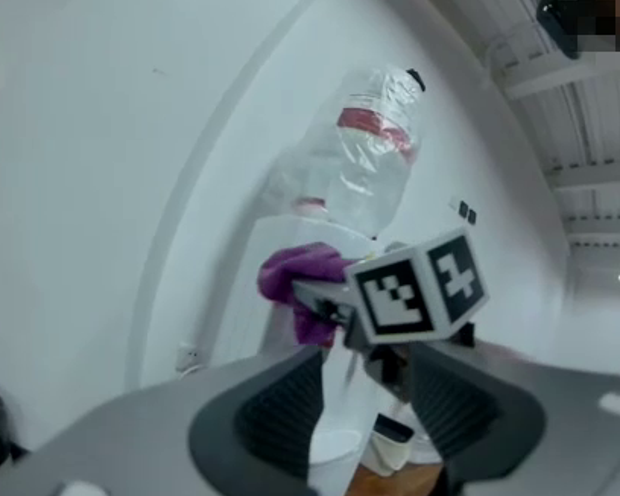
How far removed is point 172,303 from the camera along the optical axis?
65.2 cm

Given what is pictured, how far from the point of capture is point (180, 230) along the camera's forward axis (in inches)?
25.54

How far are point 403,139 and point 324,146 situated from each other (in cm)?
17.5

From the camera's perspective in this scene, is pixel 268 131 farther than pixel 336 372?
Yes

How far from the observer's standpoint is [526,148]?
168.3cm

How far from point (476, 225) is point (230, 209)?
146.4cm

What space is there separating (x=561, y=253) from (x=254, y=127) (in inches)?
199.41

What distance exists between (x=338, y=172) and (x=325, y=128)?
121mm

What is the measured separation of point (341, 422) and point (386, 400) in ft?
2.545

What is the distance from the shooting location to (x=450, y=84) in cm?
112.9

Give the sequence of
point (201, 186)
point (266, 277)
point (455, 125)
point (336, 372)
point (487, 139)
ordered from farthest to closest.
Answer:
point (487, 139) > point (455, 125) > point (201, 186) > point (336, 372) > point (266, 277)

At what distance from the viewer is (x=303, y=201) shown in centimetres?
45.6

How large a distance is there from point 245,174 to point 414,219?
77.9 centimetres

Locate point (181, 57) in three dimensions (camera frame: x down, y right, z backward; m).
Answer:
(-0.412, -0.303, -0.396)

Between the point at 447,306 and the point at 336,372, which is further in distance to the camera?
the point at 336,372

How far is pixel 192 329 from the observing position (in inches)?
26.66

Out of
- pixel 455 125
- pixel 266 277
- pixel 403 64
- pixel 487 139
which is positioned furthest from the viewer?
pixel 487 139

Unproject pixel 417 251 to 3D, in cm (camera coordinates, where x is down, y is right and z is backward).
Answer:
(0.3, 6.4, -12.8)

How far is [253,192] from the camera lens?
0.724 m

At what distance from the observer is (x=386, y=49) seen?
0.910 meters

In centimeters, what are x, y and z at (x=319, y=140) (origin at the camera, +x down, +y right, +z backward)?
(-22.3, 1.6, -45.0)

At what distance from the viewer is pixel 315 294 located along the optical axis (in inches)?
9.18

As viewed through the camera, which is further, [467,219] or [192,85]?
[467,219]
